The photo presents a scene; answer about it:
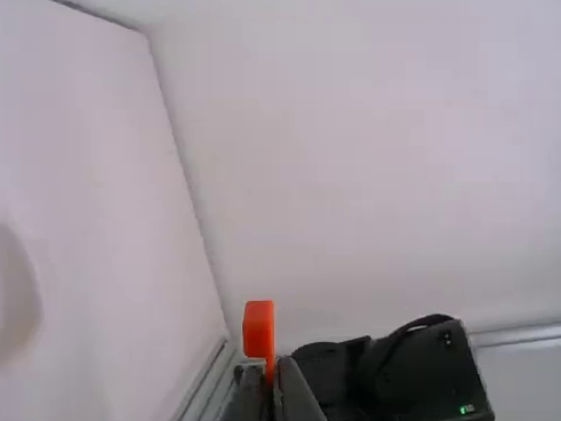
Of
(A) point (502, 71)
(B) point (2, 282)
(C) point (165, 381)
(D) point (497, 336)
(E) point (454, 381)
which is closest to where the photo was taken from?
(E) point (454, 381)

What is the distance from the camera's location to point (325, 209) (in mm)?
956

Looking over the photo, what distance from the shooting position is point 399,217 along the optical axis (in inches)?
36.68

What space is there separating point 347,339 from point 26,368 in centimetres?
69.8

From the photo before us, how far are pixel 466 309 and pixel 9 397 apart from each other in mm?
841

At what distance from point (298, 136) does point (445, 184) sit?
0.310 metres

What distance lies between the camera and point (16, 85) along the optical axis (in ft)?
1.757

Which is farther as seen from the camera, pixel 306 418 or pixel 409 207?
pixel 409 207

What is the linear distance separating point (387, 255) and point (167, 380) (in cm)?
50.8

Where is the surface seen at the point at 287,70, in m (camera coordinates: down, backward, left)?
(-0.283, -0.910, -0.013)

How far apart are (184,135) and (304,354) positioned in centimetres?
76.4

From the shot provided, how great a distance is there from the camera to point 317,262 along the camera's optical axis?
3.226 ft

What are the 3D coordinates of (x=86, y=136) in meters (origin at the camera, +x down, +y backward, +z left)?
(-0.109, -0.652, 0.287)

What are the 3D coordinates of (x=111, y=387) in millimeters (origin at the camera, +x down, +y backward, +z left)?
(238, -586, 228)

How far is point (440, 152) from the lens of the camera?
890mm

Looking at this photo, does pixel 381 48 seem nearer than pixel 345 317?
Yes

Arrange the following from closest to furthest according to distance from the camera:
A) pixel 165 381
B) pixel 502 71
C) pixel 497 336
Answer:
pixel 165 381
pixel 502 71
pixel 497 336

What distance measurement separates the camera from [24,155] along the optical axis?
0.523 meters

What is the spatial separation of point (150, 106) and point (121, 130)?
0.147 metres

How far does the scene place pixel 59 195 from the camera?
57.1cm

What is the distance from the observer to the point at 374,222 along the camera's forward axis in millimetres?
943

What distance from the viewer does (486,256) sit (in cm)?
91.5
